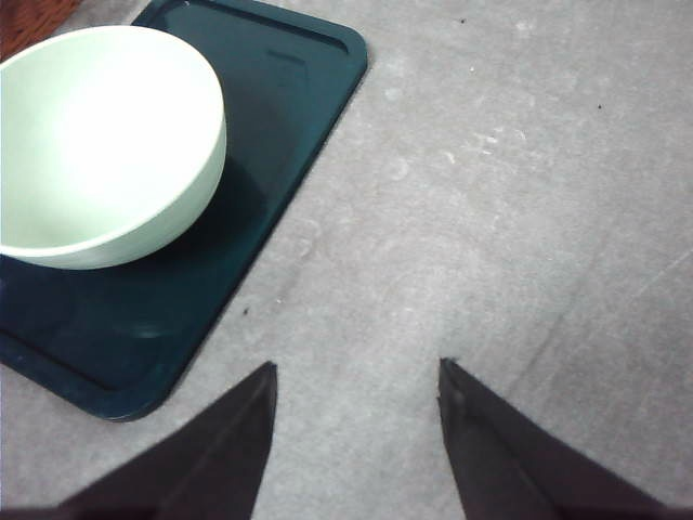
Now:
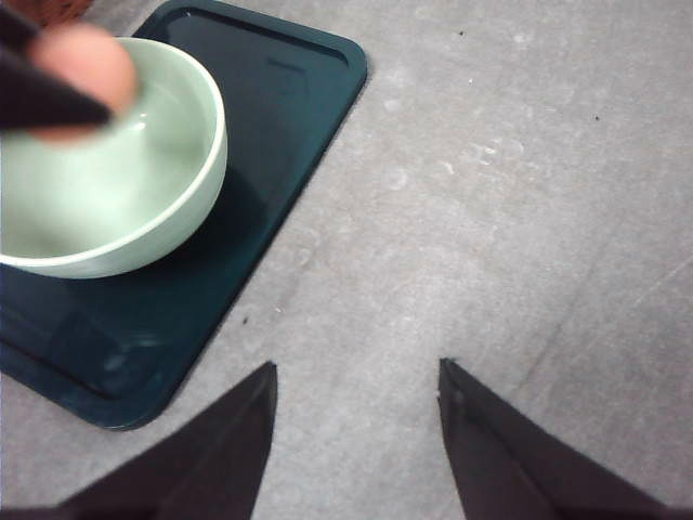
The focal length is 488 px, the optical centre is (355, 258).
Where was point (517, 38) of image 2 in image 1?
[518, 26]
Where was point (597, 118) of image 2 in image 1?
[599, 107]
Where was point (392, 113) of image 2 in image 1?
[393, 102]
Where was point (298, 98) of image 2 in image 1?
[298, 87]
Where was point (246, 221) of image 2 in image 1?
[246, 212]
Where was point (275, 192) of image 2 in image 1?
[275, 182]
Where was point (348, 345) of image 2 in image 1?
[348, 335]
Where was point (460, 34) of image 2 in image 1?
[461, 21]
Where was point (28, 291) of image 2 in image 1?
[28, 283]
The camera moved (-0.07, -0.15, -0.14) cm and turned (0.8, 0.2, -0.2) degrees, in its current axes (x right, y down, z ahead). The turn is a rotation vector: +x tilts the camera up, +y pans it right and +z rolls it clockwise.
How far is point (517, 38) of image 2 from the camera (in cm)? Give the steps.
Same point in image 1: (518, 26)
Lens distortion: small
Corrected for the turn = (518, 26) rotated by (-0.8, -0.2, 0.2) degrees = (516, 35)
Parallax in y = 35 - 38 = -3 px, too small to triangulate
Estimated depth: about 32.9 cm
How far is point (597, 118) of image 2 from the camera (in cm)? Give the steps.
Same point in image 1: (599, 107)
Lens distortion: small
Corrected for the turn = (599, 107) rotated by (-0.8, -0.2, 0.2) degrees = (596, 116)
Parallax in y = 116 - 118 = -2 px, too small to triangulate
Estimated depth: about 29.8 cm
